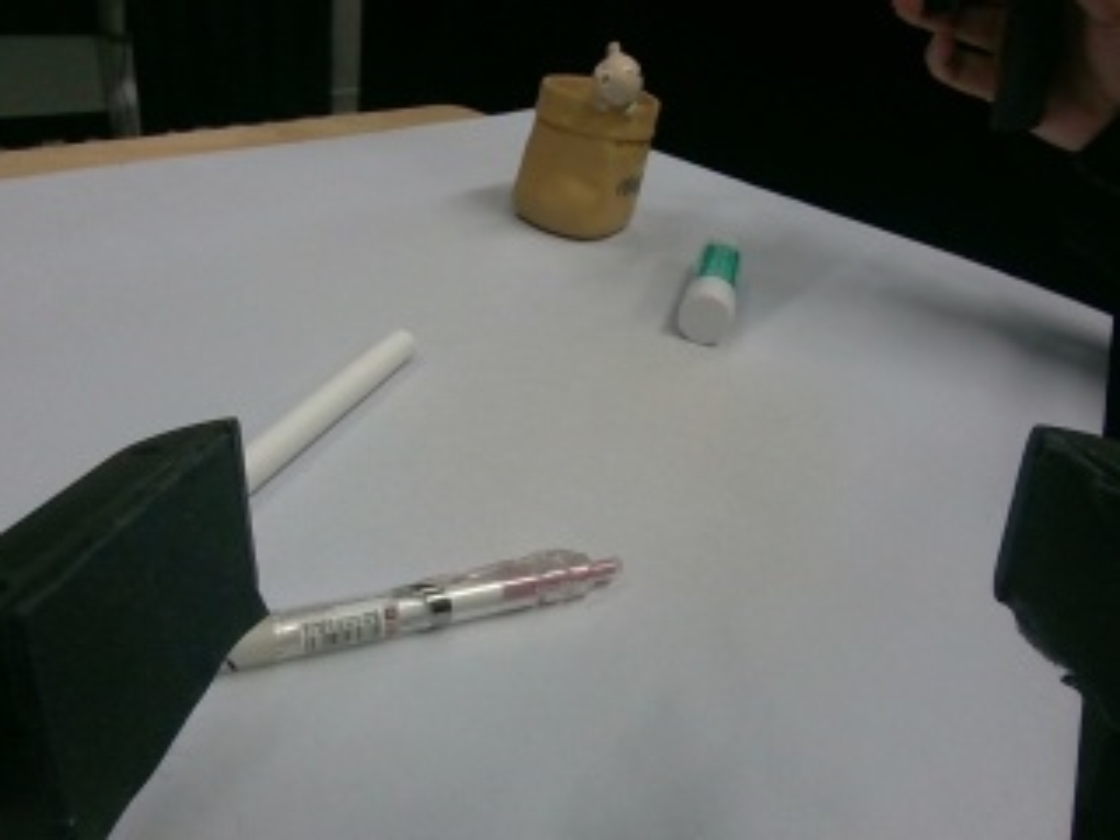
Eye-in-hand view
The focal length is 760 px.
If this picture were rotated 180 degrees, would the white stick at <271, 449> end up to the right or left of the pen at <544, 579>?

right

Pulled directly away from the camera, would the pen at <544, 579> lead the way ahead of the glue stick at <708, 299>?

no

Measuring x from the photo's centre, increasing to the right, is the white stick at <271, 449>'s horizontal error negative or positive?

negative

If a horizontal line swept up the image from its bottom edge, which would it touch first, the pen at <544, 579> or the white stick at <271, 449>?

the pen

